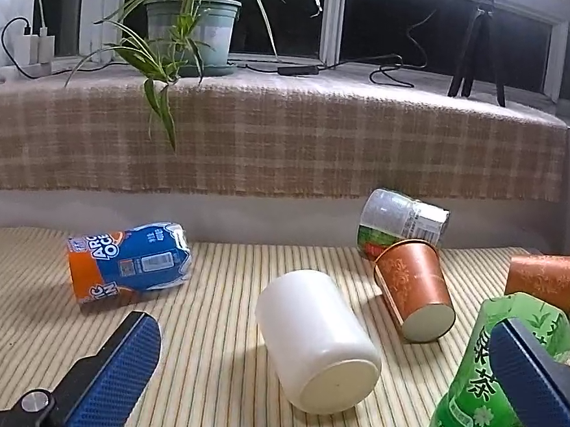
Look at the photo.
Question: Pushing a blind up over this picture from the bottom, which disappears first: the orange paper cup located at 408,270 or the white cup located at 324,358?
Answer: the white cup

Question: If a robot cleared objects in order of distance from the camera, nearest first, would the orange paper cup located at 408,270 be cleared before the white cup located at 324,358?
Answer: no

